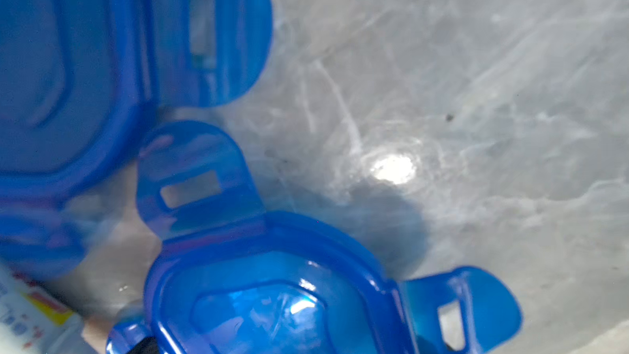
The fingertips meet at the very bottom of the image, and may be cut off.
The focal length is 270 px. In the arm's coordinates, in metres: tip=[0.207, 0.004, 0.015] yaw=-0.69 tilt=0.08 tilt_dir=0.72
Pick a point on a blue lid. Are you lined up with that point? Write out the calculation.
Blue lid: pixel (283, 323)
Spot straight below the gripper: (291, 349)
Error right in the image ≈ -0.003 m
Error up in the image ≈ 0.017 m
Image right, in the arm's axes = (cos(yaw), sin(yaw)) = (cos(-0.69), sin(-0.69)) = (0.771, -0.637)
Image up, in the arm's axes = (-sin(yaw), cos(yaw)) = (0.637, 0.771)
Move = error right × image right + error up × image up = -0.003 × (0.771, -0.637) + 0.017 × (0.637, 0.771) = (0.009, 0.015) m
Goal = tip + move = (0.207, 0.004) + (0.009, 0.015) = (0.216, 0.019) m
Length of the move = √(0.009² + 0.015²) = 0.017 m
Lined up (within 0.02 m)? 0.017 < 0.02, so yes
